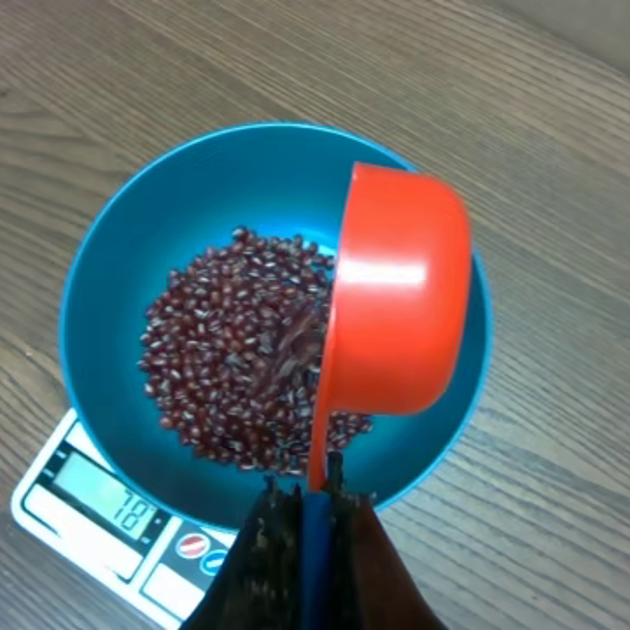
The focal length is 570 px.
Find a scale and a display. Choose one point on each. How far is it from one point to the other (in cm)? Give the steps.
Scale: pixel (146, 552), depth ≈ 27.2 cm
Display: pixel (83, 480), depth ≈ 27.9 cm
Offset in the image plane ≈ 4.7 cm
Depth offset = 27.9 − 27.2 = 0.7 cm
Total distance = √(offset in the image plane² + depth offset²) = √(4.7² + 0.7²) = 4.8 cm
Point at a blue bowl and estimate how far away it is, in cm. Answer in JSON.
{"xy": [258, 175], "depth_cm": 26.8}
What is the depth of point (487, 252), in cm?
34.5
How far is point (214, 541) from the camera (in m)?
0.272
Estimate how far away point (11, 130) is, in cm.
35.3
